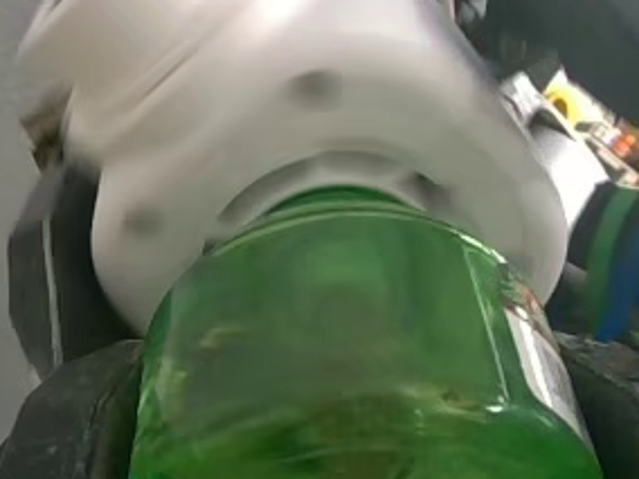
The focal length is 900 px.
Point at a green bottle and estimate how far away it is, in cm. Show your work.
Position in the image: (361, 450)
Edges: (133, 437), (588, 437)
Apparent size = 588 − 133 = 455 px
Physical size ≈ 3.8 cm
Distance from the camera = focal length × physical size / apparent size = 900 × 3.8 / 455 = 7.5 cm
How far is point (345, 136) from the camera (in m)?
0.107
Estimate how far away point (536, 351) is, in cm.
7.8
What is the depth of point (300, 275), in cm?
8.3
